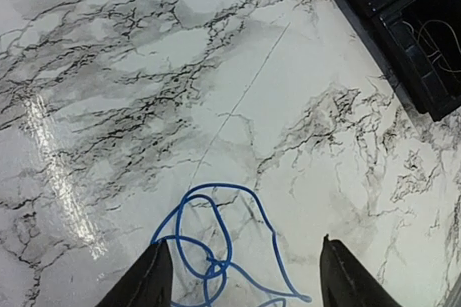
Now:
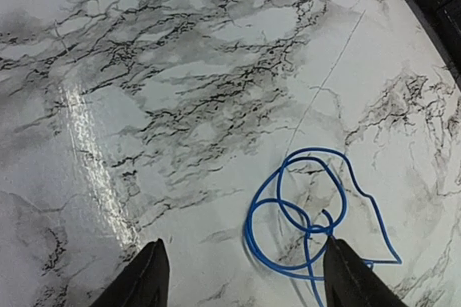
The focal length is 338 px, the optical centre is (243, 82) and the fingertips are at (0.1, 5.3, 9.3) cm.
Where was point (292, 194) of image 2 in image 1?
[195, 229]
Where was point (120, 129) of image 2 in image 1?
[19, 171]
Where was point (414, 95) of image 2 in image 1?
[343, 111]
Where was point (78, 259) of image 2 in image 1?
out of view
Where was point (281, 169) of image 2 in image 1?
[181, 206]
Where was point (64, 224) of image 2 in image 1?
out of view
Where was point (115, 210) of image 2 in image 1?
[18, 251]
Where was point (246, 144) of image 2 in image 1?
[145, 181]
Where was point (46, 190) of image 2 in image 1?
out of view
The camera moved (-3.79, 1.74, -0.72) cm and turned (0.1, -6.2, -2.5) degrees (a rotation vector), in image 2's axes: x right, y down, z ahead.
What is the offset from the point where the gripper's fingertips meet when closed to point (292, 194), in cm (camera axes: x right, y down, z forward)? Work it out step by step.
In image 1: (195, 229)
Lens distortion: too large to triangulate
Estimated depth ~ 18.0 cm
Right of the camera ~ 2.7 cm
Down from the camera ~ 6.2 cm
Offset = (right, down, depth) - fingertips = (2.7, 6.2, 18.0) - (0.1, 5.3, 9.3) = (2.6, 0.9, 8.7) cm
If I closed now, would that point be between the fingertips? no
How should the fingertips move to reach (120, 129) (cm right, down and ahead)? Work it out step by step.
In image 1: (19, 171)
Lens distortion: too large to triangulate
Estimated depth ~ 16.0 cm
Right of the camera ~ -6.1 cm
Down from the camera ~ 2.3 cm
Offset = (right, down, depth) - fingertips = (-6.1, 2.3, 16.0) - (0.1, 5.3, 9.3) = (-6.2, -3.0, 6.7) cm
If I closed now, would that point be between the fingertips? no
